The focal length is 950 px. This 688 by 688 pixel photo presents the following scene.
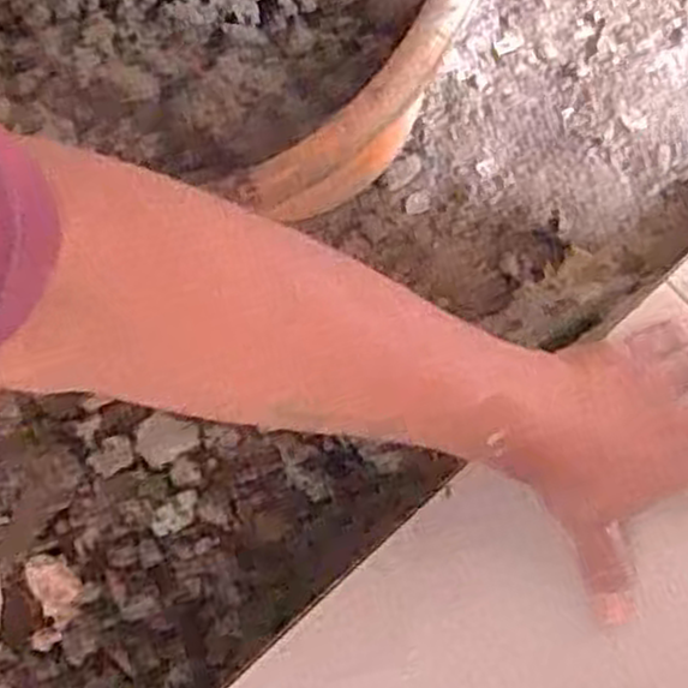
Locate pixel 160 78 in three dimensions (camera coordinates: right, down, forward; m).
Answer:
(-0.079, -0.115, 0.403)

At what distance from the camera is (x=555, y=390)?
402 millimetres

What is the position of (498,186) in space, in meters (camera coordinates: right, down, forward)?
(0.093, -0.095, 0.560)

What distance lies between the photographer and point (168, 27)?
1.305ft

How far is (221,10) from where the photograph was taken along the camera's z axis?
1.307ft

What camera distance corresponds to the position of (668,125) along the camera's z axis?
565 millimetres

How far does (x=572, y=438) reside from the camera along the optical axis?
0.393 m

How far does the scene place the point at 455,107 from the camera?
0.571 m

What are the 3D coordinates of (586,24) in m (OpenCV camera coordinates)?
(0.156, -0.206, 0.582)

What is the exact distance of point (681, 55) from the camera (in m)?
0.573

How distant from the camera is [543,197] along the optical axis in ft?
1.827

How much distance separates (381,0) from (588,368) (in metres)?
0.191

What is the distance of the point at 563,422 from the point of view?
0.395m
